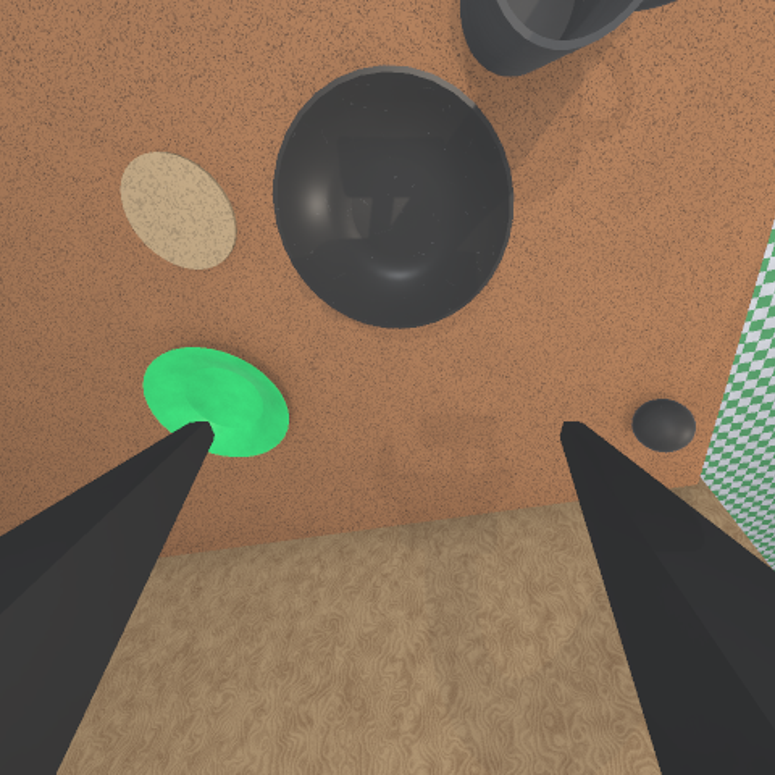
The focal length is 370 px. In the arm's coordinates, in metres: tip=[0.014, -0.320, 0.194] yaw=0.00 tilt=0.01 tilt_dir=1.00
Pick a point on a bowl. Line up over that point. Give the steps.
Bowl: pixel (393, 197)
Where the gripper would land: (411, 213)
Offset right in the picture: about -0.015 m
Offset up in the picture: about 0.011 m
Picture right, in the arm's axes = (cos(yaw), sin(yaw)) = (cos(0.00), sin(0.00)) = (1.000, 0.000)
Picture up, in the arm's axes = (-sin(yaw), cos(yaw)) = (0.000, 1.000)
Move = offset right * picture right + offset up * picture up = -0.015 * (1.000, 0.000) + 0.011 * (0.000, 1.000) = (-0.015, 0.011) m
New position = tip + move = (0.014, -0.320) + (-0.015, 0.011) = (-0.001, -0.309) m
Length of the move = sqrt((-0.015)^2 + 0.011^2) = 0.019 m
Lined up before moving (within 0.02 m)? 0.019 < 0.02, so yes
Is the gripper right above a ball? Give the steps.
Ball: pixel (664, 425)
Where the gripper would land: (411, 213)
Offset right in the picture: about 0.248 m
Offset up in the picture: about -0.191 m
Picture right, in the arm's axes = (cos(yaw), sin(yaw)) = (cos(0.00), sin(0.00)) = (1.000, 0.000)
Picture up, in the arm's axes = (-sin(yaw), cos(yaw)) = (0.000, 1.000)
Move = offset right * picture right + offset up * picture up = 0.248 * (1.000, 0.000) + (-0.191) * (0.000, 1.000) = (0.248, -0.191) m
New position = tip + move = (0.014, -0.320) + (0.248, -0.191) = (0.262, -0.511) m
Length of the move = sqrt(0.248^2 + (-0.191)^2) = 0.313 m
Lined up (within 0.02 m)? 0.313 >= 0.02, so no
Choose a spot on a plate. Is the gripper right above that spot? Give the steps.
Plate: pixel (217, 399)
Where the gripper would land: (411, 213)
Offset right in the picture: about -0.223 m
Offset up in the picture: about -0.188 m
Picture right, in the arm's axes = (cos(yaw), sin(yaw)) = (cos(0.00), sin(0.00)) = (1.000, 0.000)
Picture up, in the arm's axes = (-sin(yaw), cos(yaw)) = (0.000, 1.000)
Move = offset right * picture right + offset up * picture up = -0.223 * (1.000, 0.000) + (-0.188) * (0.000, 1.000) = (-0.223, -0.188) m
New position = tip + move = (0.014, -0.320) + (-0.223, -0.188) = (-0.209, -0.508) m
Length of the move = sqrt((-0.223)^2 + (-0.188)^2) = 0.292 m
Lined up (within 0.02 m)? 0.292 >= 0.02, so no
